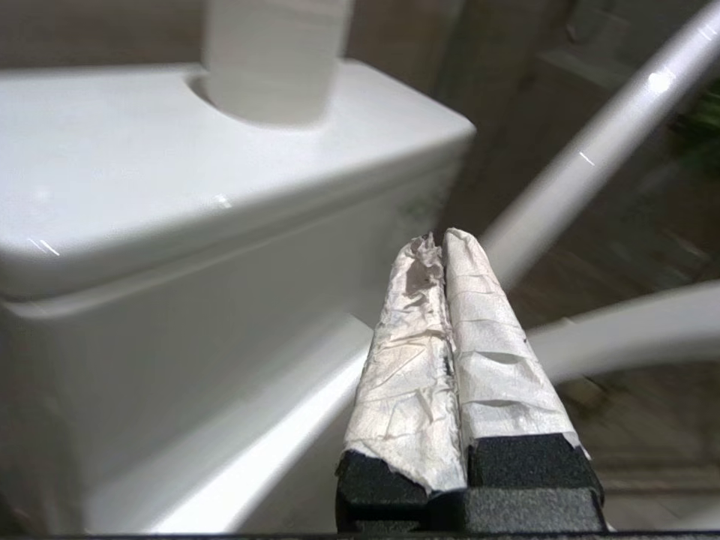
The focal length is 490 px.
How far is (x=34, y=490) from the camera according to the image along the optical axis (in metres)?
0.315

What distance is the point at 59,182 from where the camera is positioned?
24.2 cm

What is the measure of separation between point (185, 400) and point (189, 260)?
111mm

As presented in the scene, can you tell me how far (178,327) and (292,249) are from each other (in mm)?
93

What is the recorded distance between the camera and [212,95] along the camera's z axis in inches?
13.88

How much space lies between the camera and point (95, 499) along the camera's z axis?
315mm

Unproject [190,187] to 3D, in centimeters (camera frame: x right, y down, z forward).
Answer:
(-9.2, -4.5, 27.2)

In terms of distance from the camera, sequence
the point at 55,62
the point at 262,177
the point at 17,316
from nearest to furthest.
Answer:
the point at 17,316, the point at 262,177, the point at 55,62

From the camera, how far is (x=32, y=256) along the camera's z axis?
21.6cm

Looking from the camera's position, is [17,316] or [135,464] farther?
[135,464]

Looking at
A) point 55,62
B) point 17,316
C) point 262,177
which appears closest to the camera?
point 17,316

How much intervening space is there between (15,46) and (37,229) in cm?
27.3

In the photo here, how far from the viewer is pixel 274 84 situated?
34.7 centimetres

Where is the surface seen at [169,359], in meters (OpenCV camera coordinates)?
(-0.115, 0.055, 0.303)

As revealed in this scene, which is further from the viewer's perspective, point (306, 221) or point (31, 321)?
point (306, 221)

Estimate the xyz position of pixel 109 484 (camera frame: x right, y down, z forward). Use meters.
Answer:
(-0.160, 0.137, 0.316)

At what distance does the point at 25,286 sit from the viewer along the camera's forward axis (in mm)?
220

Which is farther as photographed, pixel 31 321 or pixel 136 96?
pixel 136 96

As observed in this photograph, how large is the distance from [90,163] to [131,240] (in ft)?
0.172

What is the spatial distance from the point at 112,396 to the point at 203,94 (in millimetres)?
221

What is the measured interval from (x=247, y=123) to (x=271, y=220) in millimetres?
85

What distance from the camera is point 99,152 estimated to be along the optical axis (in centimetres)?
27.2

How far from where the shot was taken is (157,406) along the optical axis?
0.315 metres
